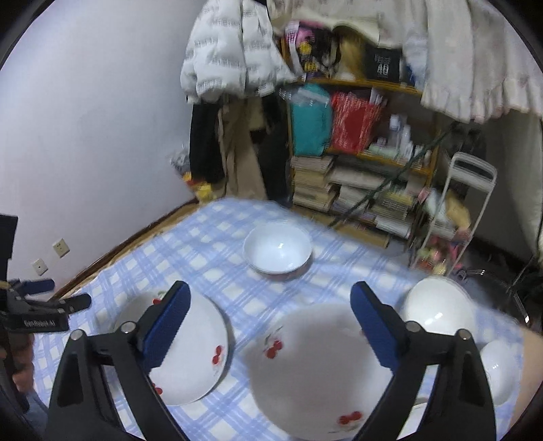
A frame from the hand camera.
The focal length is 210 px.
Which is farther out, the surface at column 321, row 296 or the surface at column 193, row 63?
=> In terms of distance to the camera, between the surface at column 321, row 296 and the surface at column 193, row 63 the larger belongs to the surface at column 193, row 63.
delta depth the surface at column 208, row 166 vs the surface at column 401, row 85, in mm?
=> The range offset of the surface at column 208, row 166 beyond the surface at column 401, row 85 is 488 millimetres.
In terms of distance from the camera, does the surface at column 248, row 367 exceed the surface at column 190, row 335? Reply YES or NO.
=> NO
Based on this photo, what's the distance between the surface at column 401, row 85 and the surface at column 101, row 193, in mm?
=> The 3D distance between the surface at column 401, row 85 and the surface at column 101, row 193 comes to 1502 millimetres.
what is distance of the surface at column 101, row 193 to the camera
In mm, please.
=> From where the picture was taken, the surface at column 101, row 193 is about 851 millimetres away.
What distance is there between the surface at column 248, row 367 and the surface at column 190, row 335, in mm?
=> From the surface at column 248, row 367 to the surface at column 190, row 335 it is 101 millimetres.
